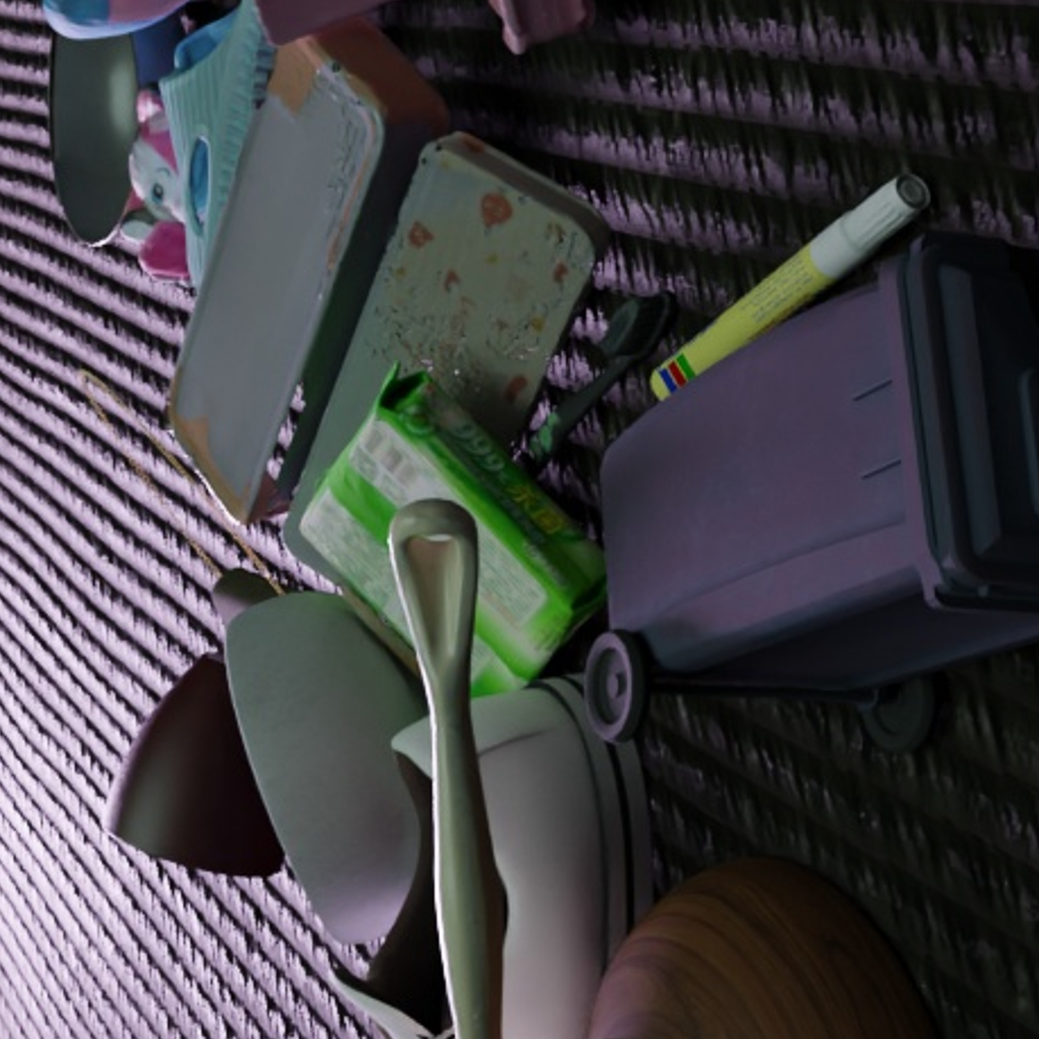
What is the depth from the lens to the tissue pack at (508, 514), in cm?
74.7
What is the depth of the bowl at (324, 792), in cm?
80.0
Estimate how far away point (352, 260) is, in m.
0.826
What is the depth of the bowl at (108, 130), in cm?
105.3
